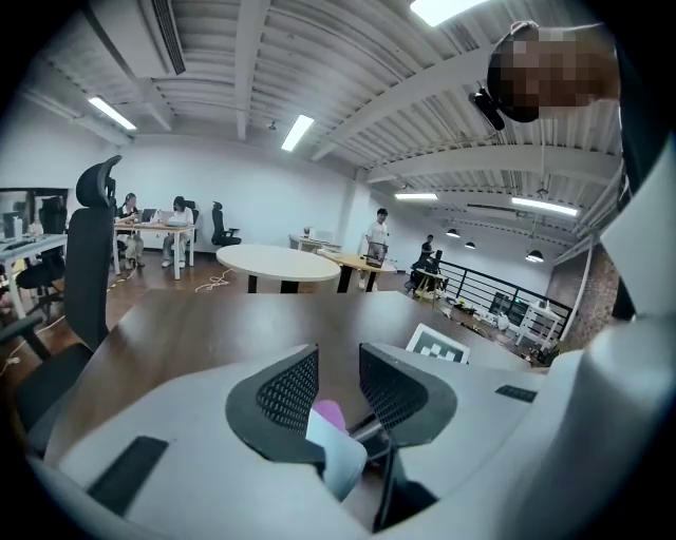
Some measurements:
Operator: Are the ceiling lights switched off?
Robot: No, they are on.
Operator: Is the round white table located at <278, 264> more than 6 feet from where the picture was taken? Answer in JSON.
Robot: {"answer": false}
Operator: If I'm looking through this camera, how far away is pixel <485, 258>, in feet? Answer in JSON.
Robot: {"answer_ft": 12.9}
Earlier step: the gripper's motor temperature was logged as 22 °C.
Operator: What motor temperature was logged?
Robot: The logged motor temperature was 22 °C.
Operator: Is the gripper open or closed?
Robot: Partly open
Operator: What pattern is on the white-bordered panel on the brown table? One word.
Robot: Checkered
